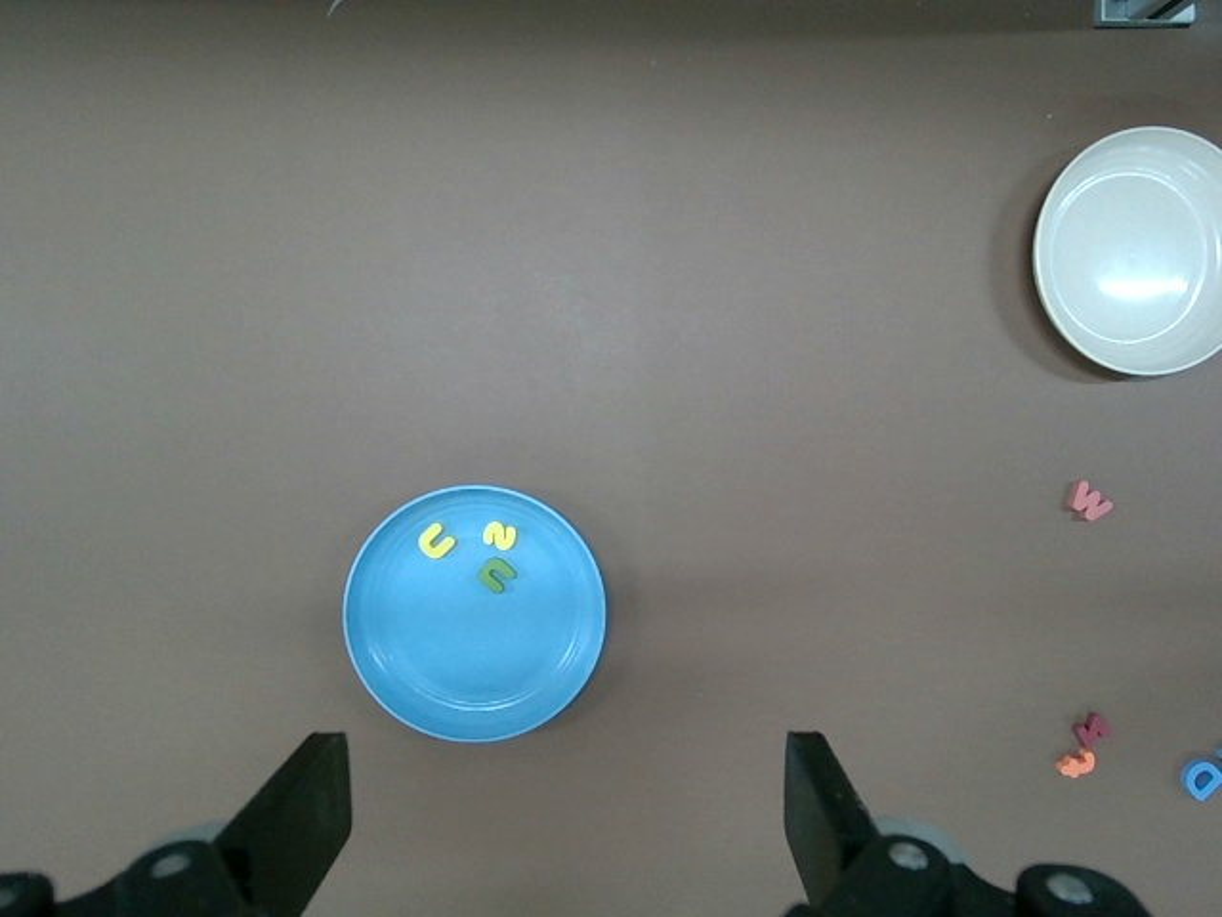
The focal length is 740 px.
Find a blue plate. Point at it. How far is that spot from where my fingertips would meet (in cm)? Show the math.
Where the fingertips would meet: pixel (570, 746), depth: about 16.4 cm
Blue plate: pixel (472, 597), depth: about 58.0 cm
Ahead = object depth - fingertip depth = 58.0 - 16.4 = 41.6 cm
Right of the fingertips: about -10.3 cm
Down from the fingertips: about 4.0 cm
Distance = sqrt(ahead^2 + right^2 + down^2) = sqrt(41.6^2 + (-10.3)^2 + 4.0^2) = 43.0 cm
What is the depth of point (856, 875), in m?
0.10
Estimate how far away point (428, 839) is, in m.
0.59
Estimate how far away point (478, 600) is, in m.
0.58
